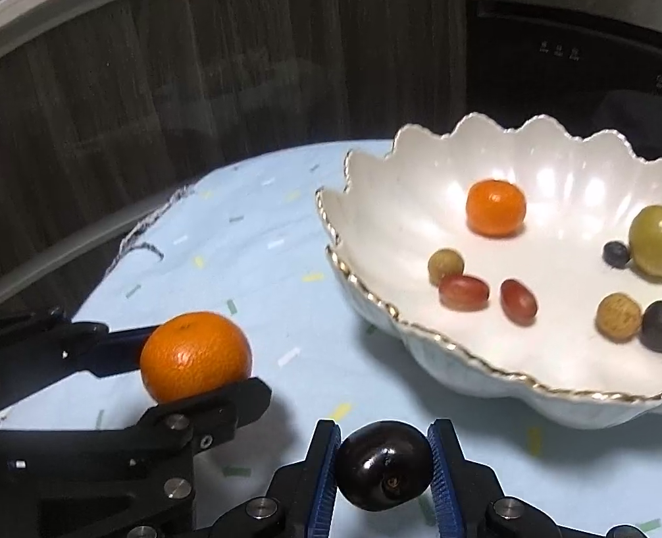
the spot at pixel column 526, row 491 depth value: 140 mm
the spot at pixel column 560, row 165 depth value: 293 mm
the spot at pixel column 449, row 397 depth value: 188 mm
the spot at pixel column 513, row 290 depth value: 210 mm
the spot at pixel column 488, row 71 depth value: 597 mm
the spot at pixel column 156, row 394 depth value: 138 mm
